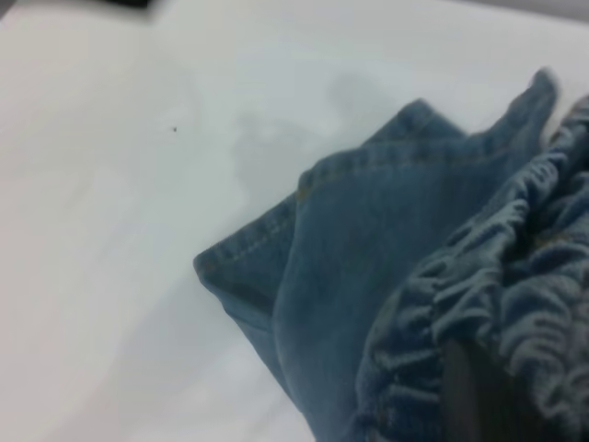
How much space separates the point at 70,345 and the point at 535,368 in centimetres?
34.5

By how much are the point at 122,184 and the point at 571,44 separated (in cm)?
32.5

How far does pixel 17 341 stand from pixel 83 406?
0.287ft

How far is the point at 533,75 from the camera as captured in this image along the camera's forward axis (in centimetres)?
33.7

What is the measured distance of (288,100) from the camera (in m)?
0.41

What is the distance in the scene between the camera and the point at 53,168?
1.586 feet

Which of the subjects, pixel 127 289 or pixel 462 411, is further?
pixel 127 289

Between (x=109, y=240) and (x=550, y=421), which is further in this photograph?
(x=109, y=240)

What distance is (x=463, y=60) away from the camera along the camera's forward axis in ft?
1.20

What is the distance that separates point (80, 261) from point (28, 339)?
0.212 ft

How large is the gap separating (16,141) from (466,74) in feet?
1.32

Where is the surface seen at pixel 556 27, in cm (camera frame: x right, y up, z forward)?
(16.6, 12.3, 35.0)

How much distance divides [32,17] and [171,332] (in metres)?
0.45

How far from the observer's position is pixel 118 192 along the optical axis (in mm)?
438

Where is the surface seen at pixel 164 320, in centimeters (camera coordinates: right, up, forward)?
(-8.1, -6.2, 36.3)

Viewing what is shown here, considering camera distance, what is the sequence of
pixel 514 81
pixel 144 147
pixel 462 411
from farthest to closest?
pixel 144 147 → pixel 514 81 → pixel 462 411

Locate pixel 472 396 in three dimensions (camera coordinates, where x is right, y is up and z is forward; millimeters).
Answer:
(30, -28, 93)

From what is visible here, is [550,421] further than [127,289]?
No

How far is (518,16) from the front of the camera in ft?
1.20

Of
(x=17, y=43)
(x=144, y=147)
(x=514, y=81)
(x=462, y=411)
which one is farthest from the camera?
(x=17, y=43)

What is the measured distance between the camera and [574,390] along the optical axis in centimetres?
9.8

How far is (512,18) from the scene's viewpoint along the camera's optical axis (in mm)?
366

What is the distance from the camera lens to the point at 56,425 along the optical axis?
1.193 ft
